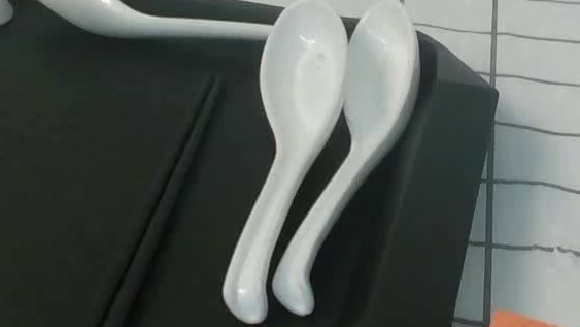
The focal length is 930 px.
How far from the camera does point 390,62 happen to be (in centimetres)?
40.1

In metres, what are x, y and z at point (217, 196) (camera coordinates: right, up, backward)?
(-0.028, -0.013, -0.363)

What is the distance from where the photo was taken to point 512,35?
0.472 metres

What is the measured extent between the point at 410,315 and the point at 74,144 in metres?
0.174

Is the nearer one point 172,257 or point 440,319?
point 440,319

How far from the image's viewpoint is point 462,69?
1.317 ft

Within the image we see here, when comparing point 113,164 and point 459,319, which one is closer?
point 459,319

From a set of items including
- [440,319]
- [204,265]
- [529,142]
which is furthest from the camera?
[529,142]

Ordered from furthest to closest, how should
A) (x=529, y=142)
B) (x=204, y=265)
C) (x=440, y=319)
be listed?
1. (x=529, y=142)
2. (x=204, y=265)
3. (x=440, y=319)

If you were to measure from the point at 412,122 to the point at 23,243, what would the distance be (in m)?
0.158

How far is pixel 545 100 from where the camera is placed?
0.426 metres

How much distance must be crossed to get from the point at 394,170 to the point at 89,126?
0.130 meters

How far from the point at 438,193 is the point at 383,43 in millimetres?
104

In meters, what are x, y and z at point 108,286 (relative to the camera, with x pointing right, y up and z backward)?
(-0.063, -0.042, -0.322)

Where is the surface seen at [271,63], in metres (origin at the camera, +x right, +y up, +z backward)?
(-0.008, 0.043, -0.412)

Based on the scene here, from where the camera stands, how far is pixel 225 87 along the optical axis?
42.6cm

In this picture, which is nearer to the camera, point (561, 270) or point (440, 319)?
point (440, 319)

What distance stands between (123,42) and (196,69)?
4.1 cm

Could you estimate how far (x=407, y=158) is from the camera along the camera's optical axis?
0.349 metres

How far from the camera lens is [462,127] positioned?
35.7cm

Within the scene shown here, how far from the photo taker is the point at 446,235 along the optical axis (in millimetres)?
306

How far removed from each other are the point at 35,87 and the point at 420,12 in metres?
0.198

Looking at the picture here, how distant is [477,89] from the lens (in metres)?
0.377
